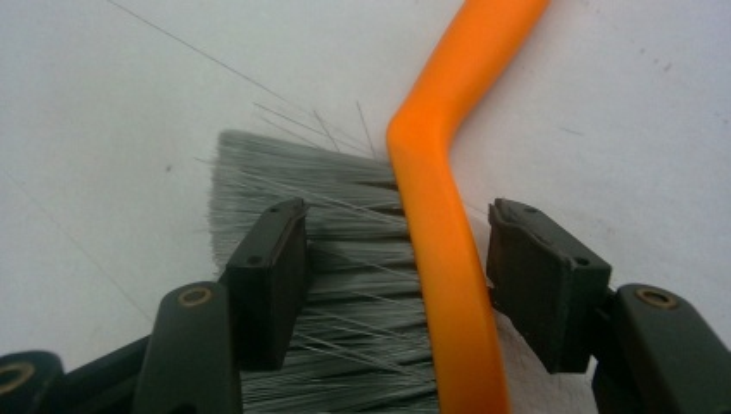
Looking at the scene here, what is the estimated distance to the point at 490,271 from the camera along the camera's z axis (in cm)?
9.3

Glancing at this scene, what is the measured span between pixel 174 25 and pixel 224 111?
0.190ft

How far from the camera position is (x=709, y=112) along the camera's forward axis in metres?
0.114

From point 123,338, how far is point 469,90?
14.3 centimetres

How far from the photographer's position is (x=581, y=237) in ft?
0.362

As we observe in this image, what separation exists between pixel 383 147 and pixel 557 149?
5.6cm

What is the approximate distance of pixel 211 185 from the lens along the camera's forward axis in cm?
14.1

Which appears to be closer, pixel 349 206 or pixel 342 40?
pixel 349 206

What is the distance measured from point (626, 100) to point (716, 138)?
0.086 feet

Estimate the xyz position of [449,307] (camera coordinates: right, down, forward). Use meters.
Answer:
(0.019, 0.023, 0.085)

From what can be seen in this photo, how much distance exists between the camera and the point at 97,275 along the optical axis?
0.459ft

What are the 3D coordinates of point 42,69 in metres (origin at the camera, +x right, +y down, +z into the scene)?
(-0.156, -0.066, 0.180)

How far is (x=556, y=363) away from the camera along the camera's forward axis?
0.230 ft

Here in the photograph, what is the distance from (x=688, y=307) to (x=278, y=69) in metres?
0.145

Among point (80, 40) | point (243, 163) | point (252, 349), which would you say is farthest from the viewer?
point (80, 40)

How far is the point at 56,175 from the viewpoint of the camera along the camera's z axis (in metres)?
0.159

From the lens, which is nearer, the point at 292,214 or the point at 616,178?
the point at 292,214

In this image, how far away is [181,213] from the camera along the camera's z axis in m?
0.140

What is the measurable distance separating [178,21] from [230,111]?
6.0 centimetres

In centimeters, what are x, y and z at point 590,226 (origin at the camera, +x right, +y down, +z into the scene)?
(6.7, 0.6, 11.1)

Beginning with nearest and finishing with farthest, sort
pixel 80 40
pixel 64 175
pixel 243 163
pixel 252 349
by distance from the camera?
1. pixel 252 349
2. pixel 243 163
3. pixel 64 175
4. pixel 80 40

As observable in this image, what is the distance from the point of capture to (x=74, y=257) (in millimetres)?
144

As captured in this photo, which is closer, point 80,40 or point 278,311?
point 278,311
